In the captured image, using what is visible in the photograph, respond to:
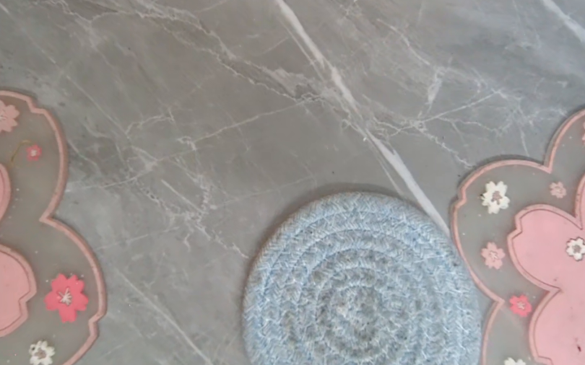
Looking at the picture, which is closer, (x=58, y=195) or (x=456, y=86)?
(x=58, y=195)

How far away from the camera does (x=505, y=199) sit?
229 millimetres

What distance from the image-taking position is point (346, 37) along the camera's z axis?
0.24 metres

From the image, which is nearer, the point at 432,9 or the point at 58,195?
the point at 58,195

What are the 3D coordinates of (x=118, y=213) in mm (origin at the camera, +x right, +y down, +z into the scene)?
(-77, 13, 219)

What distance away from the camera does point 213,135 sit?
0.23 meters

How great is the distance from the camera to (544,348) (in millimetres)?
219

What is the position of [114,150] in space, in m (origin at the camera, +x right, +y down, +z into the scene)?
(-0.080, -0.014, 0.223)

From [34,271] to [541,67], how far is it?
0.26 metres

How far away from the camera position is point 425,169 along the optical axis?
230 mm

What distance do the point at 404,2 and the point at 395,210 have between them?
100 mm

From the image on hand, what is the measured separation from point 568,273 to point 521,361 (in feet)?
0.15

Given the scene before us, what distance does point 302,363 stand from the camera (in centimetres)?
21.0

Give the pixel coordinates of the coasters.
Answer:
[358, 322]

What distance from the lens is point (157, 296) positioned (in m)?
0.21

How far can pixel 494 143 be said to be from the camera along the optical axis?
235 mm

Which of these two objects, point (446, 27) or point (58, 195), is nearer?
point (58, 195)

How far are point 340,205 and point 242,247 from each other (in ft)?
0.16
